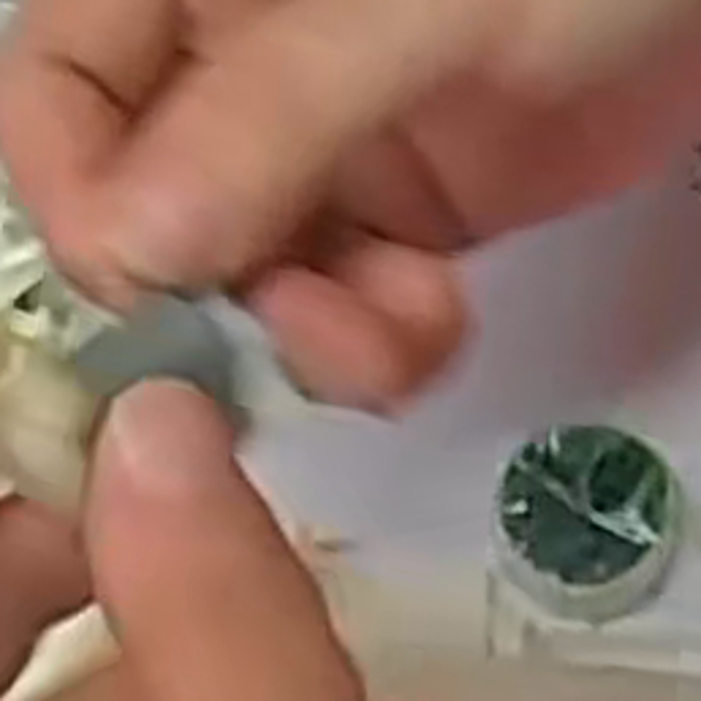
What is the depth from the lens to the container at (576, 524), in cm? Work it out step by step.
Edge pixels: (590, 423), (590, 623)
Real size across the view: about 3.7 cm
Size in the image = 623 - 423 = 200 px
Focal length: about 1840 px
Depth = focal length * real size / size in the image = 1840 * 3.7 / 200 = 34.0 cm
